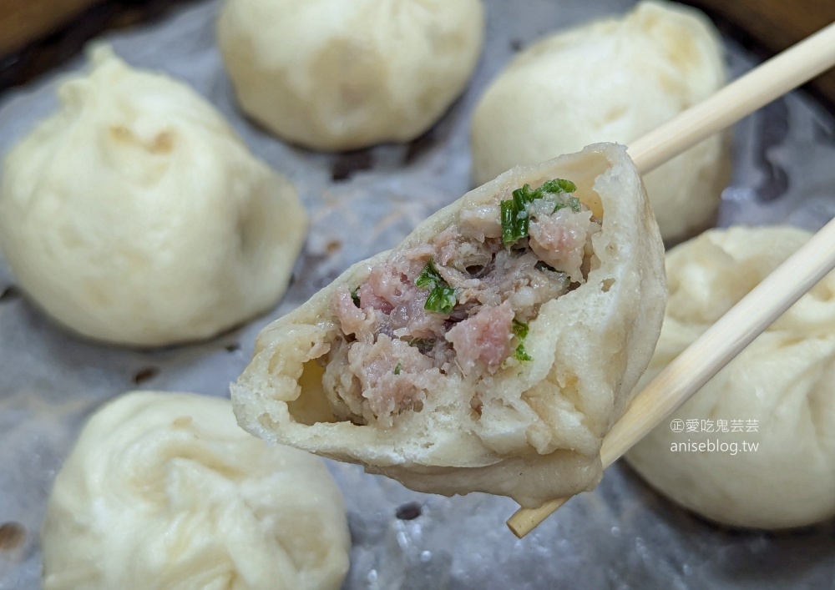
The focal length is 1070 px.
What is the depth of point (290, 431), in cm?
13.7
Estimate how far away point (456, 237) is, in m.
0.145
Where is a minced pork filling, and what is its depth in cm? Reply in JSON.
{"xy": [455, 301], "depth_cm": 14.1}
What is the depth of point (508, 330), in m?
0.135
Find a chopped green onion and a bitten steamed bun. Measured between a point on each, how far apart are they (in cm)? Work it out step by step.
Chopped green onion: pixel (521, 203), depth ≈ 14.1 cm
Bitten steamed bun: pixel (478, 337), depth ≈ 13.5 cm
Difference in the image plane ≈ 1.9 cm
Depth difference = 14.1 - 13.5 = 0.6 cm
Distance = √(difference in the image plane² + depth difference²) = √(1.9² + 0.6²) = 2.0 cm
